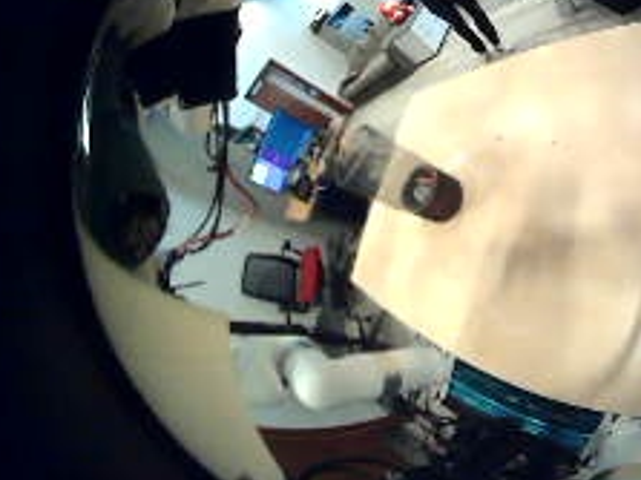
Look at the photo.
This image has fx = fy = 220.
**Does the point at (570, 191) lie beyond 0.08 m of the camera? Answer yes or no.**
Yes.

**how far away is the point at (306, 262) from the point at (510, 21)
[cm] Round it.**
311

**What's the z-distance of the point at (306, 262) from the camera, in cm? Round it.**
225

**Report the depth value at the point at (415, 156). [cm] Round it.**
36

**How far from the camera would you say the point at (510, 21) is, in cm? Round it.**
75

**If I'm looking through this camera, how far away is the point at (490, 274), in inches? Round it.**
12

